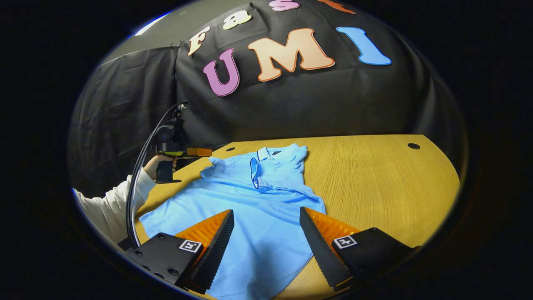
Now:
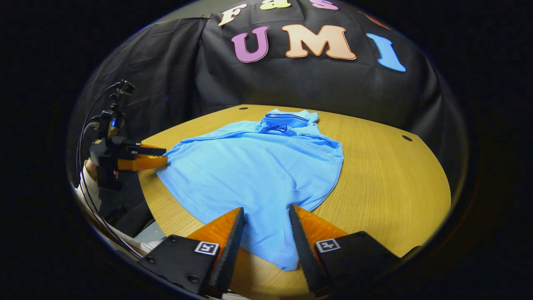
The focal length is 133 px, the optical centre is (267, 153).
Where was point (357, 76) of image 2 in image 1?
[343, 85]
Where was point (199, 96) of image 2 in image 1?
[187, 138]
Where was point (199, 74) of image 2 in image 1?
[182, 114]
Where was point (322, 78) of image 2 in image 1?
[305, 98]
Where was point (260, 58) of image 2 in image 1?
[235, 89]
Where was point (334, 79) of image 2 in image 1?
[319, 96]
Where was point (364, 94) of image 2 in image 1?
[356, 105]
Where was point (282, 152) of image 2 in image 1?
[256, 219]
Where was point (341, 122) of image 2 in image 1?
[336, 148]
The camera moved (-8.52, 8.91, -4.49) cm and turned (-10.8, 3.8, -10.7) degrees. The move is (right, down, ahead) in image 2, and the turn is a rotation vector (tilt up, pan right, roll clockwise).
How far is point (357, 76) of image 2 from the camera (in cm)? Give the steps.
Match in image 1: (343, 85)
Lens distortion: too large to triangulate
Depth ≈ 41.9 cm
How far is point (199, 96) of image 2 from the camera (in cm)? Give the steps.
Match in image 1: (187, 138)
Lens distortion: too large to triangulate
Depth ≈ 83.0 cm
